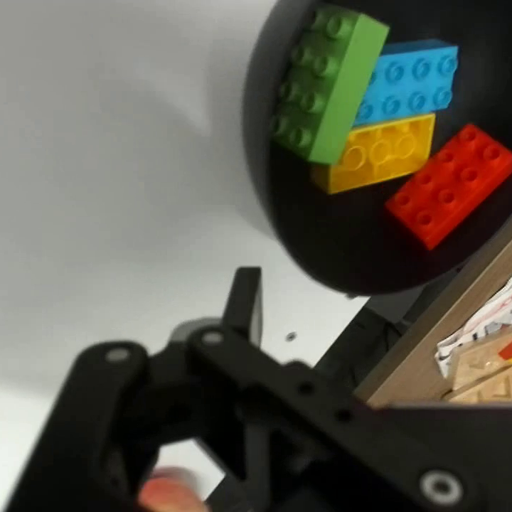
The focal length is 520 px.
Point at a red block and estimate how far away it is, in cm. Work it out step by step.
Position in the image: (451, 187)
Edge pixels: (406, 228), (497, 140)
Apparent size = √((497 - 406)² + (228 - 140)²) = 127 px
Real size ≈ 6.4 cm
Distance = focal length × real size / apparent size = 520 × 6.4 / 127 = 26.2 cm
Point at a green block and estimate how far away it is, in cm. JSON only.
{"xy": [339, 92], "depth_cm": 21.6}
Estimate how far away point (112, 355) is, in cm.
10.5
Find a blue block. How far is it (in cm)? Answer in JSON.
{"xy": [414, 82], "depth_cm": 24.9}
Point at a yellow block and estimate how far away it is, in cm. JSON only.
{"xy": [385, 151], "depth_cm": 26.4}
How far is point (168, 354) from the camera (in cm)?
11.6
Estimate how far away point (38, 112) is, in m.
0.20
